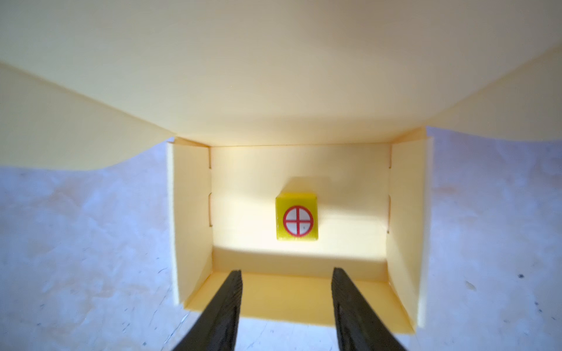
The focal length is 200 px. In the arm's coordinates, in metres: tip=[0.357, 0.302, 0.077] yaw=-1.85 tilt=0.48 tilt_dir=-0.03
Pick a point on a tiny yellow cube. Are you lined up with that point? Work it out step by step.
Tiny yellow cube: pixel (295, 205)
Where the gripper would land: (292, 237)
Offset right in the picture ~ 0.003 m
Offset up in the picture ~ 0.028 m
Picture right, in the arm's axes = (cos(yaw), sin(yaw)) = (cos(-1.85), sin(-1.85)) = (-0.276, -0.961)
Picture up, in the arm's axes = (-sin(yaw), cos(yaw)) = (0.961, -0.276)
Move = offset right * picture right + offset up * picture up = 0.003 * (-0.276, -0.961) + 0.028 * (0.961, -0.276) = (0.026, -0.011) m
Goal = tip + move = (0.357, 0.302) + (0.026, -0.011) = (0.383, 0.291) m
Length of the move = sqrt(0.026**2 + (-0.011)**2) = 0.028 m
Lined up (within 0.02 m)? 0.028 >= 0.02, so no
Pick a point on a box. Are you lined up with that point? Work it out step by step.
Box: pixel (367, 182)
Where the gripper would land: (292, 237)
Offset right in the picture ~ 0.058 m
Offset up in the picture ~ 0.042 m
Picture right, in the arm's axes = (cos(yaw), sin(yaw)) = (cos(-1.85), sin(-1.85)) = (-0.276, -0.961)
Picture up, in the arm's axes = (-sin(yaw), cos(yaw)) = (0.961, -0.276)
Move = offset right * picture right + offset up * picture up = 0.058 * (-0.276, -0.961) + 0.042 * (0.961, -0.276) = (0.024, -0.067) m
Goal = tip + move = (0.357, 0.302) + (0.024, -0.067) = (0.381, 0.235) m
Length of the move = sqrt(0.024**2 + (-0.067)**2) = 0.071 m
Lined up (within 0.02 m)? 0.071 >= 0.02, so no
